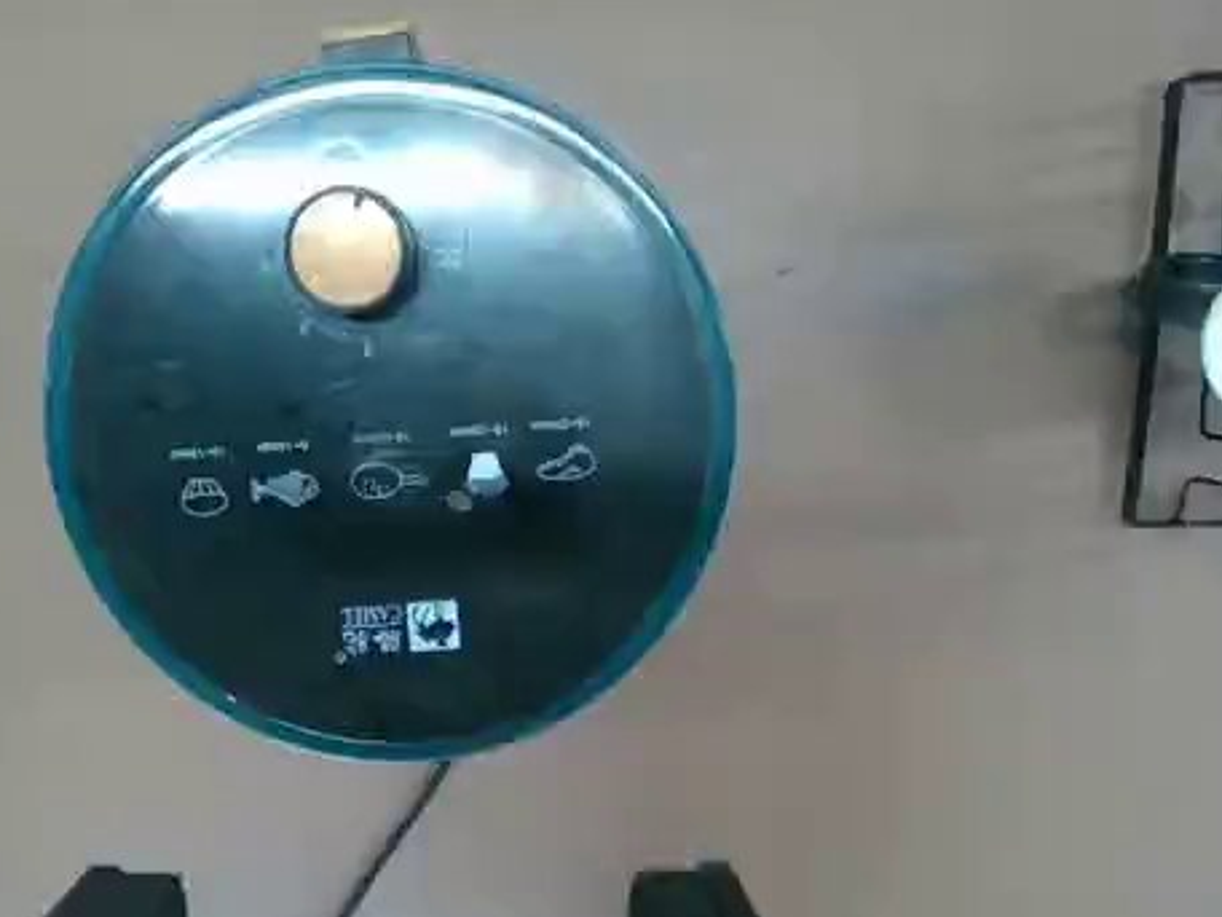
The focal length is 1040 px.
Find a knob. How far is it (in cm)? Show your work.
Location: (344, 234)
Opposite edges: (348, 189), (348, 312)
Apparent span = 312 - 189 = 123 px
Physical span ≈ 3.2 cm
Distance = focal length * physical span / apparent span = 1040 * 3.2 / 123 = 27.1 cm
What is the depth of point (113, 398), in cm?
31.2
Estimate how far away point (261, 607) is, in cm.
32.4
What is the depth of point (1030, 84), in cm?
51.8
